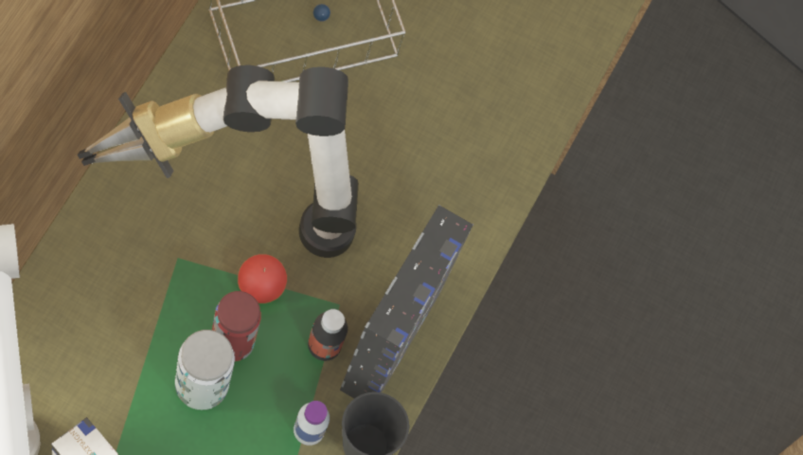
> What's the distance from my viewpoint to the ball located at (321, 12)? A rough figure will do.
Around 3.0 metres
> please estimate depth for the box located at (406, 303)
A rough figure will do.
Around 2.6 metres
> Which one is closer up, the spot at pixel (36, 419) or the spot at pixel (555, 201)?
The spot at pixel (36, 419)
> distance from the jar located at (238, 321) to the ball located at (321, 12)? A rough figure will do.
Around 0.6 metres
